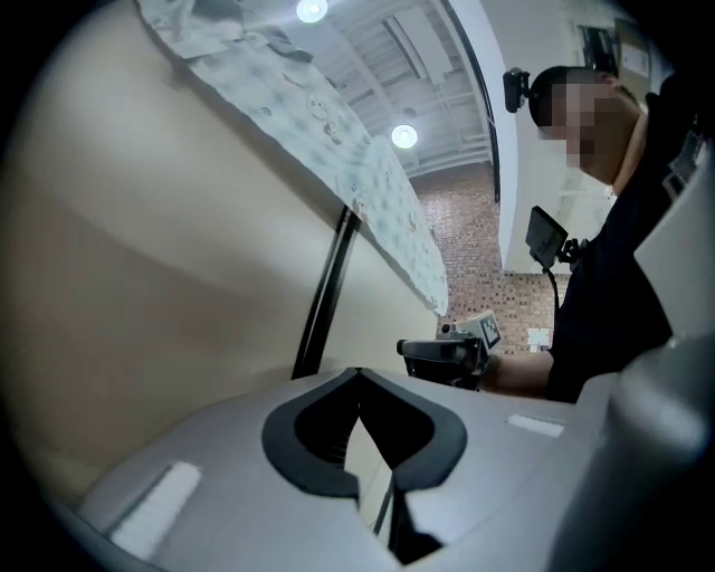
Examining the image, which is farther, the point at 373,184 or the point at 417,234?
the point at 417,234

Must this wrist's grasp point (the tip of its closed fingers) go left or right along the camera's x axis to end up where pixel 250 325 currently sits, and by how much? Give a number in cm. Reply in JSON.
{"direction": "left", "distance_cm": 14.7}

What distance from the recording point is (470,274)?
2.31 metres

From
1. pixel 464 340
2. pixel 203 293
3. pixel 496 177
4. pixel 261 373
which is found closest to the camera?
pixel 203 293

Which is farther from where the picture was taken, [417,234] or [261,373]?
[417,234]

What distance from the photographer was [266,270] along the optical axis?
215 mm

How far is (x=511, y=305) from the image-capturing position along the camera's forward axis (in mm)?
1804

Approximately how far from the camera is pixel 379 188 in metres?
0.41

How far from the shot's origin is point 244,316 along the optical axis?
0.19 metres

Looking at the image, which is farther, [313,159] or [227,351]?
[313,159]

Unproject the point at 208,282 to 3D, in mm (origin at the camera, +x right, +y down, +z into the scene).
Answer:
(-172, -3, 157)

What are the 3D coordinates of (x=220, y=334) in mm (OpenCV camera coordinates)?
(-163, 60, 165)

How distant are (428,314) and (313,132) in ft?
2.70

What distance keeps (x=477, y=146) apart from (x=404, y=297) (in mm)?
4665

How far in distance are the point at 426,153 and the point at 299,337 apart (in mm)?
4934

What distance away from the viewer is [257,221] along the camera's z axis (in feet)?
0.67

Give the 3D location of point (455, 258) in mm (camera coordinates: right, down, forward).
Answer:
(1625, -429, 2546)

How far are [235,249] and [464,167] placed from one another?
483.5 cm

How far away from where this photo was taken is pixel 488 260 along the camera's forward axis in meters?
2.20

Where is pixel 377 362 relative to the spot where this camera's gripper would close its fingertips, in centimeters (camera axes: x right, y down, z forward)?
(4.4, 15.3, 30.8)

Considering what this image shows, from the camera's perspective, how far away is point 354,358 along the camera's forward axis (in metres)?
0.35

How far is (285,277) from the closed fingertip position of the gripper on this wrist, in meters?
0.18

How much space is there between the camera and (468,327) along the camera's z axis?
24.9 cm

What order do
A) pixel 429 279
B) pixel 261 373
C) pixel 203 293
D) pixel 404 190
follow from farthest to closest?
1. pixel 429 279
2. pixel 404 190
3. pixel 261 373
4. pixel 203 293

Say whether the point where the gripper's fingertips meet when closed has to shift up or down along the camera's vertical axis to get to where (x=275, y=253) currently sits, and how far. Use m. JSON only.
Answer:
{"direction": "up", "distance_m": 0.098}

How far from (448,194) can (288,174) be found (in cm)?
392.0

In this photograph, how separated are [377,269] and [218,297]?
13.44 inches
